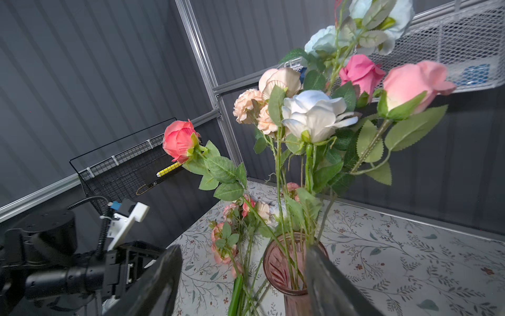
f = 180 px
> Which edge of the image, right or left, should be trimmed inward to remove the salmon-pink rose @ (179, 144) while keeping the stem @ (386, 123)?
left
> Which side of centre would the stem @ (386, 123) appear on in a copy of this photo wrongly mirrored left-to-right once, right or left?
left
